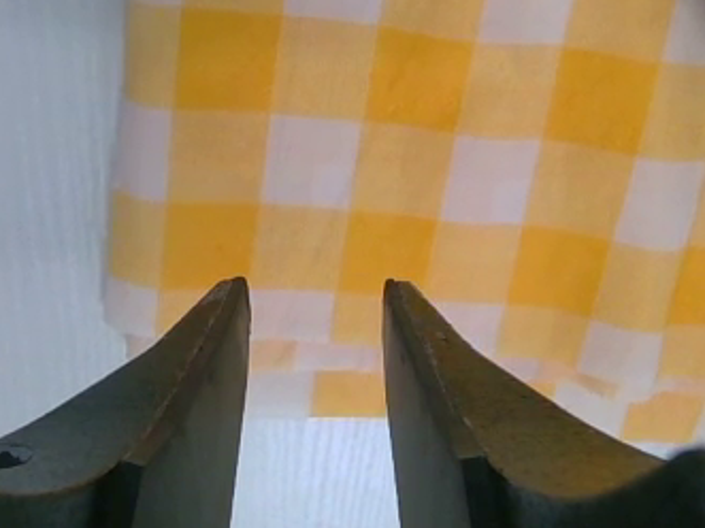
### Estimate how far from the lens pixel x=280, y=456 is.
approx. 27.5 cm

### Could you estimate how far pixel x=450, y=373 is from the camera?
approx. 10.0 cm

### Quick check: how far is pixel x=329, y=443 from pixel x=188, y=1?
approx. 14.6 cm

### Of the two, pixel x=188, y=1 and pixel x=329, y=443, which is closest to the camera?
pixel x=188, y=1

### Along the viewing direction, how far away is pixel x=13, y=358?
approx. 25.1 cm

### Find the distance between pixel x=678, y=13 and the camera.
approx. 21.0 cm

